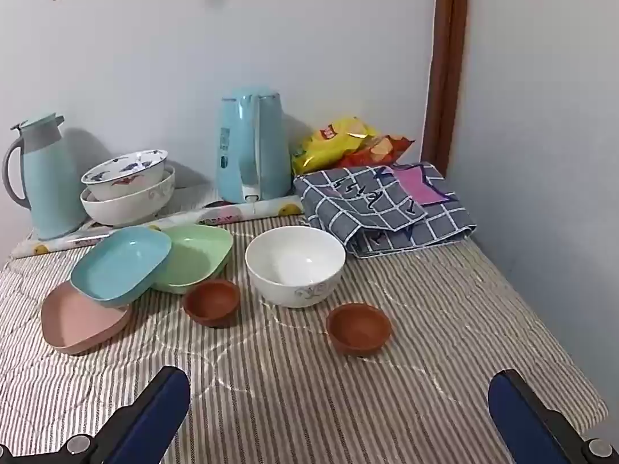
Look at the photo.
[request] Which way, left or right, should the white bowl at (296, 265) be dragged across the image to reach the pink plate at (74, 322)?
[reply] Left
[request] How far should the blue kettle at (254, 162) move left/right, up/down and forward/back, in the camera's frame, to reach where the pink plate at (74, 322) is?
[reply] 22.7 centimeters to the left, 24.2 centimeters down, 15.4 centimeters back
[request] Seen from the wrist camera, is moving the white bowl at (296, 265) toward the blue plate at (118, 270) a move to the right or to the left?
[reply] Left
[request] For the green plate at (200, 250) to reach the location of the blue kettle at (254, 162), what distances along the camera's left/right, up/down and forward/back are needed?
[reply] 8.1 centimeters to the right, 13.9 centimeters up, 1.2 centimeters forward
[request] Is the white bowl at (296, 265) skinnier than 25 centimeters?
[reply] Yes
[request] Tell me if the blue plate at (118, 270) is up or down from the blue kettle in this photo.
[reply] Down
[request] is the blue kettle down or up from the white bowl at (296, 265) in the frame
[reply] Up
